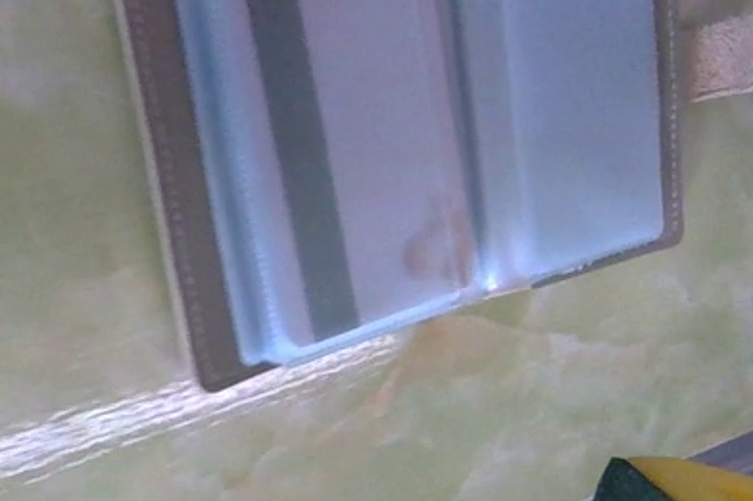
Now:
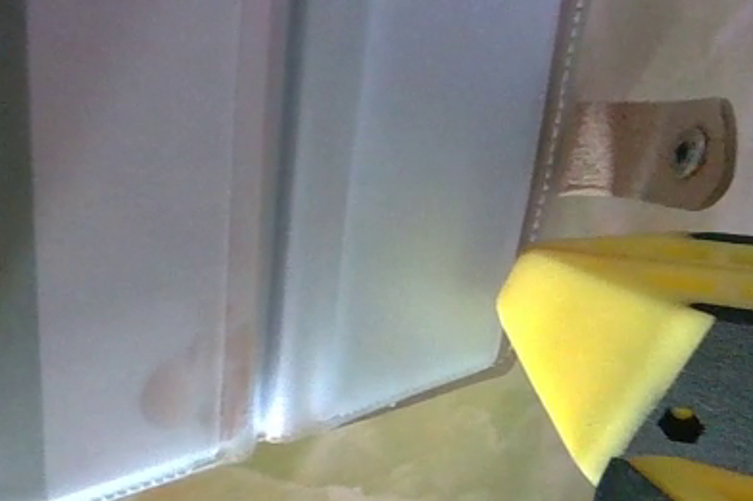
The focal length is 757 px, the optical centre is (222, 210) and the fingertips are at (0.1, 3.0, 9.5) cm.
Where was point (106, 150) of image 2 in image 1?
[360, 120]
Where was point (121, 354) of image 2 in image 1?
[388, 233]
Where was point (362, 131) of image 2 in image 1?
[515, 83]
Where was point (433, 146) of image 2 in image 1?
[569, 83]
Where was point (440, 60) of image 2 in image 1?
[561, 24]
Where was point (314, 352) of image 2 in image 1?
[509, 229]
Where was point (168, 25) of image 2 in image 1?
[380, 42]
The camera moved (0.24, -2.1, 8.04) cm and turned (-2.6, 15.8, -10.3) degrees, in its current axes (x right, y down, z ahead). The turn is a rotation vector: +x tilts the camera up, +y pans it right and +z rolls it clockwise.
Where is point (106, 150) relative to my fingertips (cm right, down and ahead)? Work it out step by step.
Same point in image 1: (360, 120)
Lens distortion: small
Without the rotation = (360, 120) rotated by (2.6, -15.8, 10.3) degrees = (168, 94)
Disparity in x = 168 − 106 = 62 px
Pixels from centre = 168 − 222 = -54 px
Depth = (focal length × move right − pixels from centre × move ahead) / disparity = (757 × 0.24 − (-54) × 8.04) / 62 = (181.68 − (-434.16)) / 62 = 615.84 / 62 = 9.9 cm
Right of the camera = (x − centre x) × depth / focal length = (106 − 222) × 9.9 / 757 = -1.5 cm
Down from the camera = (y − centre y) × depth / focal length = (150 − 210) × 9.9 / 757 = -0.8 cm
From the fingertips = (right, down, depth) − fingertips = (-1.5, -0.8, 9.9) − (0.1, 3.0, 9.5) = (-1.6, -3.8, 0.4) cm
Between the fingers? no
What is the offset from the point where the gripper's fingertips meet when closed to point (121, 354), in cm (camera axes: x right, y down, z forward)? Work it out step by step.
Same point in image 1: (388, 233)
Lens distortion: small
Without the rotation = (388, 233) rotated by (2.6, -15.8, 10.3) degrees = (174, 209)
Disparity in y = 209 − 354 = -145 px
Pixels from centre = 209 − 210 = -1 px
Depth = (focal length × move down − pixels from centre × move ahead) / disparity = (757 × (-2.1) − (-1) × 8.04) / (-145) = (-1589.7 − (-8.04)) / (-145) = -1581.66 / (-145) = 10.9 cm
Right of the camera = (x − centre x) × depth / focal length = (121 − 222) × 10.9 / 757 = -1.5 cm
Down from the camera = (y − centre y) × depth / focal length = (354 − 210) × 10.9 / 757 = 2.1 cm
From the fingertips = (right, down, depth) − fingertips = (-1.5, 2.1, 10.9) − (0.1, 3.0, 9.5) = (-1.6, -0.9, 1.4) cm
Between the fingers? no
